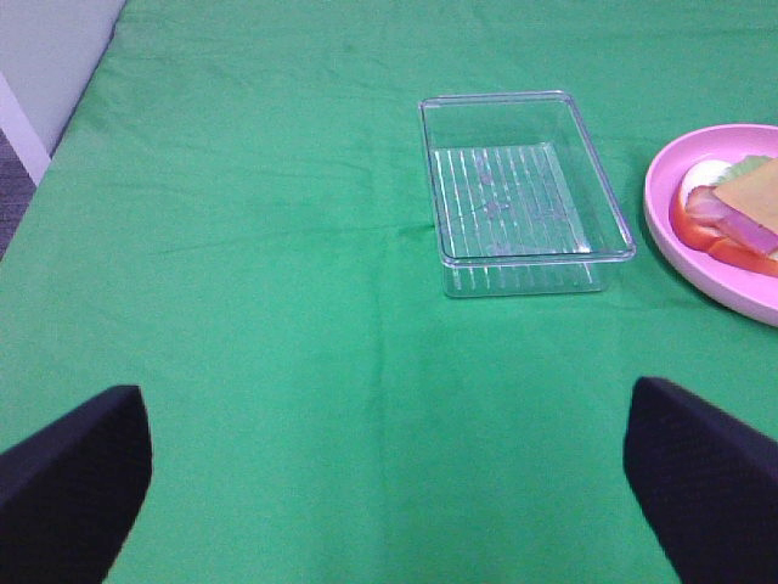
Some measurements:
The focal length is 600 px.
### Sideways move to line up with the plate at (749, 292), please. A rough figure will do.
From here, 27 centimetres right.

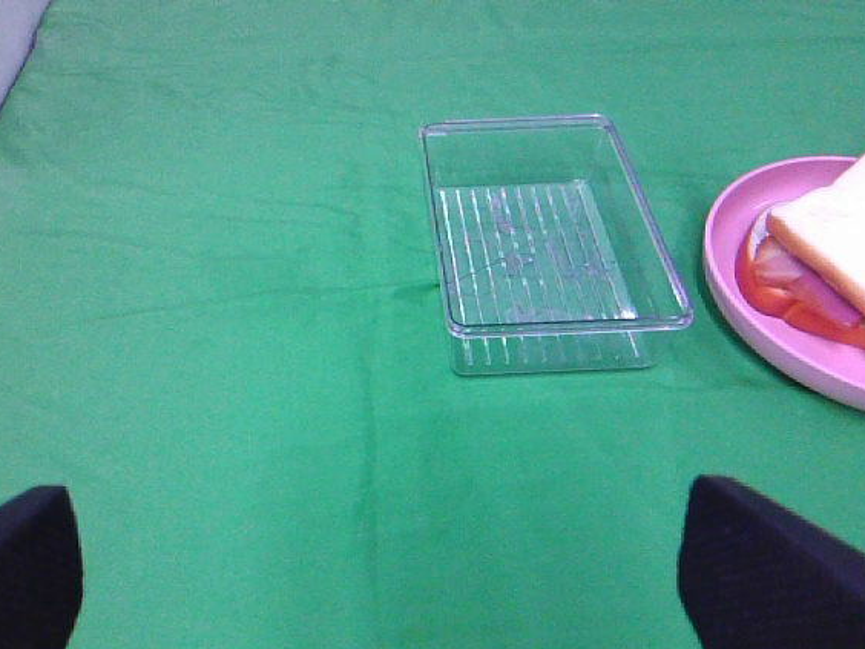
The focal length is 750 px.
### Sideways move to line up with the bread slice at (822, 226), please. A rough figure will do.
From here, 26 centimetres right.

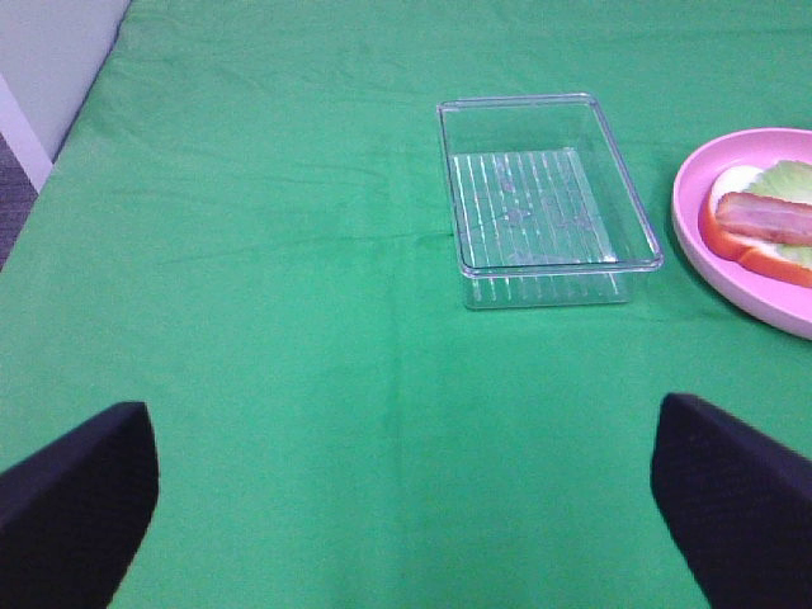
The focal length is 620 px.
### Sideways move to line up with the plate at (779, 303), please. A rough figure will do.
From here, 27 centimetres right.

